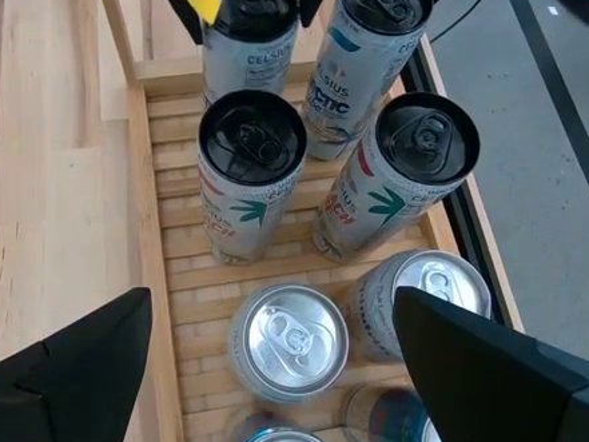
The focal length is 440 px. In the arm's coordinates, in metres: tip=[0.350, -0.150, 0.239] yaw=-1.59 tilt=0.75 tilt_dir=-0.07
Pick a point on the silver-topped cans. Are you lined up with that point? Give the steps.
Silver-topped cans: at (289, 339)
Where the gripper would land if lowered straight down: (246, 355)
Offset right in the image ≈ 0.022 m
Offset up in the image ≈ 0.008 m
Image right, in the arm's axes = (cos(yaw), sin(yaw)) = (cos(-1.59), sin(-1.59)) = (-0.019, -1.000)
Image up, in the arm's axes = (-sin(yaw), cos(yaw)) = (1.000, -0.019)
Move = offset right × image right + offset up × image up = 0.022 × (-0.019, -1.000) + 0.008 × (1.000, -0.019) = (0.008, -0.022) m
New position = tip + move = (0.350, -0.150) + (0.008, -0.022) = (0.358, -0.172) m
Length of the move = √(0.008² + (-0.022)²) = 0.023 m
Lined up (within 0.02 m)? 0.023 ≥ 0.02, so no
